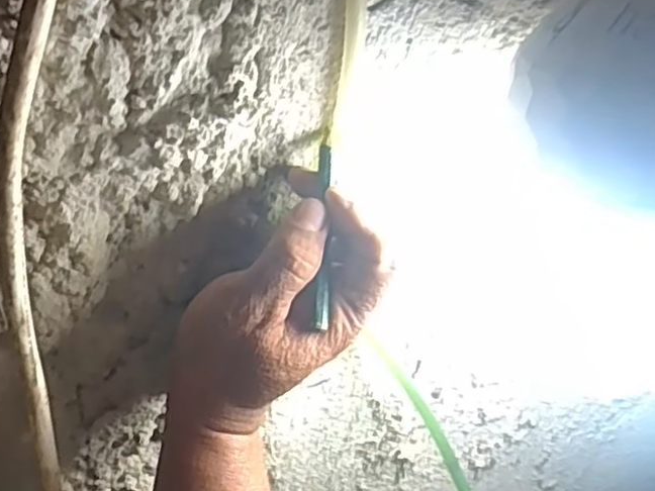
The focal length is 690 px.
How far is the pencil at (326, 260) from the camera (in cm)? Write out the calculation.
Edges: (326, 142), (322, 330)
True size across the line of sight ≈ 8.5 cm
Apparent size = √((326 - 322)² + (330 - 142)²) = 188 px
Distance = focal length · true size / apparent size = 690 · 8.5 / 188 = 31.2 cm
